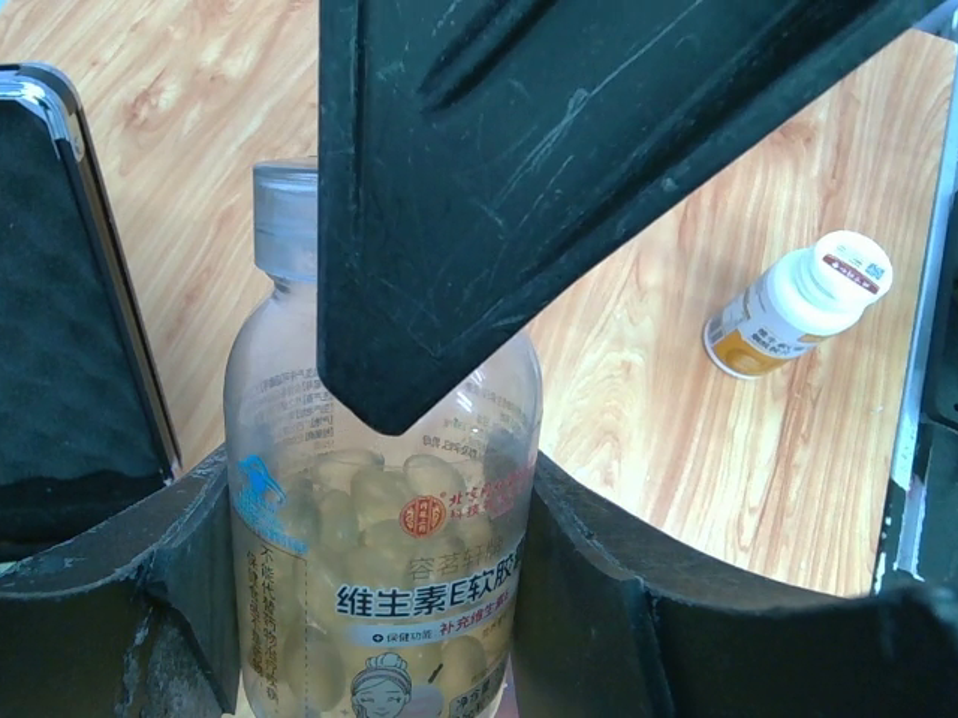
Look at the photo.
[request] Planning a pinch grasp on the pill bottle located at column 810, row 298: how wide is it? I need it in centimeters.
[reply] 4.8
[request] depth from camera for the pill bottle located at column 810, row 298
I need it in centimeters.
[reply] 33.5
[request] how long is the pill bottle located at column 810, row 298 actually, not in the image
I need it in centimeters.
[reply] 10.8
